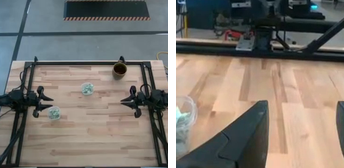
Comparing how far point (x=252, y=100) and point (x=223, y=68) are from the camera, the farther is point (x=223, y=68).
The difference in camera distance, point (x=191, y=1) minus point (x=216, y=112), is 60.3 cm.
Point (x=252, y=82) appears at a camera distance of 58.0 cm.
The range from the camera to point (x=264, y=98) is 51.3 cm.
Along the camera's viewing axis, point (x=205, y=68) is 64.3 cm out.
Going straight from point (x=223, y=68) to point (x=216, y=112) covers 21.1 cm.
Taking depth into account, point (x=252, y=82) and point (x=191, y=1) are 66.1 cm apart.
